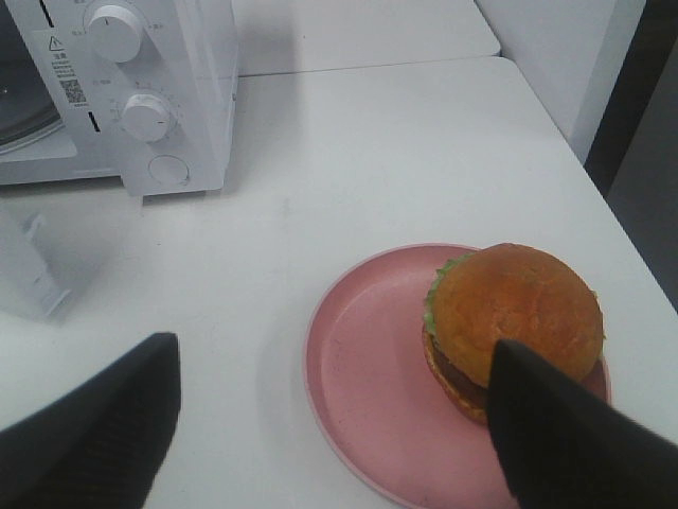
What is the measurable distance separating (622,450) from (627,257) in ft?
1.389

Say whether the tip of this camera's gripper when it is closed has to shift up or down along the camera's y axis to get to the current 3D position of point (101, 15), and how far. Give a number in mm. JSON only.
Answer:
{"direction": "up", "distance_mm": 181}

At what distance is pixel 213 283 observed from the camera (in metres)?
0.449

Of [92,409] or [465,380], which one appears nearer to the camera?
[92,409]

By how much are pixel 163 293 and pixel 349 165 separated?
22.2cm

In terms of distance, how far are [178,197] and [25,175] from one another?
5.20 inches

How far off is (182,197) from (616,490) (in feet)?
1.624

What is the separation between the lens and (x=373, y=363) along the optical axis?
0.385 meters

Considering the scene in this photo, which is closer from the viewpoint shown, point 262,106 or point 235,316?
point 235,316

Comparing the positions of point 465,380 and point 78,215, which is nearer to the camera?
point 465,380

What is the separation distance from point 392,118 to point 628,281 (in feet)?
0.964

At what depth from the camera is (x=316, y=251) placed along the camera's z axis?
1.533 ft

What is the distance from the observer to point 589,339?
0.310 m

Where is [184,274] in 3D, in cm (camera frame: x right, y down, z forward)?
(-13.3, 3.3, 45.7)

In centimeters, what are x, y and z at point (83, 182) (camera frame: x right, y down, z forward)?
(-26.0, -5.4, 54.3)

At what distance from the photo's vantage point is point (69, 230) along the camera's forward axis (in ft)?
1.641

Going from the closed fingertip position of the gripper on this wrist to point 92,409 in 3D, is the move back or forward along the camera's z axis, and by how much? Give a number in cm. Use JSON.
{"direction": "back", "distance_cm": 3.9}

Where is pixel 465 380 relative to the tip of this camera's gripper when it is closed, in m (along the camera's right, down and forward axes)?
(0.080, 0.061, 0.219)

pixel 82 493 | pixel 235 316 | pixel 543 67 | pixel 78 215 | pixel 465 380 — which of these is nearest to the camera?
pixel 82 493

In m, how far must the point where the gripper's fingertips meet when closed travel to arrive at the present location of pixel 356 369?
0.270

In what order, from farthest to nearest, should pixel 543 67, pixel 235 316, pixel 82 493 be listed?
pixel 543 67 → pixel 235 316 → pixel 82 493

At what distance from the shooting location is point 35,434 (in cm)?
7.5

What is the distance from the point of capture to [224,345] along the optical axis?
40.8cm

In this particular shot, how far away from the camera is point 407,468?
0.335 m

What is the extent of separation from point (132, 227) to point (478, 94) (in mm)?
408

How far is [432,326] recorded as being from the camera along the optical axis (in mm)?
345

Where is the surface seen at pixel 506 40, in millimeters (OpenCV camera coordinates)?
(217, -253, 693)
